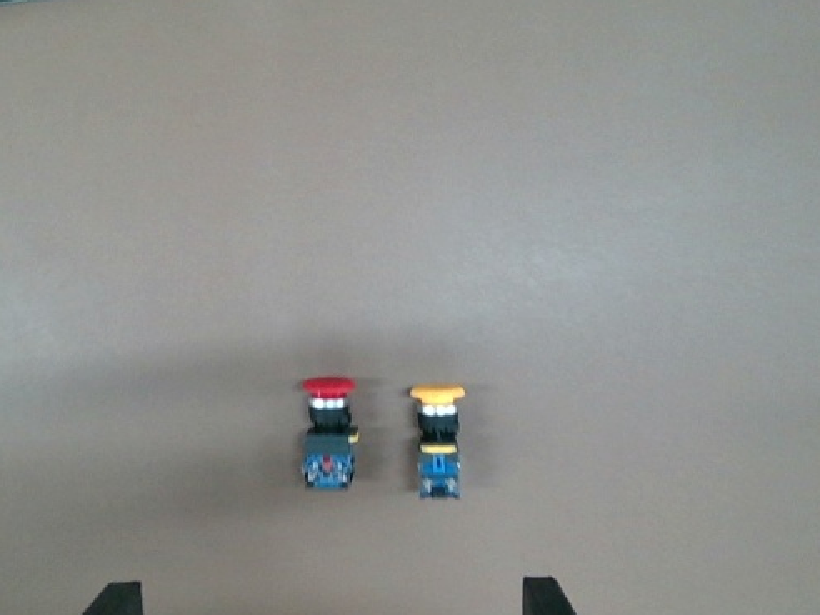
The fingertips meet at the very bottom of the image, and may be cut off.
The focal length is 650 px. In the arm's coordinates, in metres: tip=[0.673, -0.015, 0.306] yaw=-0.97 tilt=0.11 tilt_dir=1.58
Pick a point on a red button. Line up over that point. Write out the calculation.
Red button: pixel (329, 387)
Where the gripper would land: (397, 412)
Offset right in the picture ≈ -0.047 m
Offset up in the picture ≈ 0.021 m
Picture right, in the arm's axes = (cos(yaw), sin(yaw)) = (cos(-0.97), sin(-0.97)) = (0.565, -0.825)
Picture up, in the arm's axes = (-sin(yaw), cos(yaw)) = (0.825, 0.565)
Move = offset right × picture right + offset up × picture up = -0.047 × (0.565, -0.825) + 0.021 × (0.825, 0.565) = (-0.009, 0.051) m
New position = tip + move = (0.673, -0.015) + (-0.009, 0.051) = (0.664, 0.036) m
Distance to move = √((-0.009)² + 0.051²) = 0.052 m
Lined up before moving (within 0.02 m)? 0.052 ≥ 0.02, so no
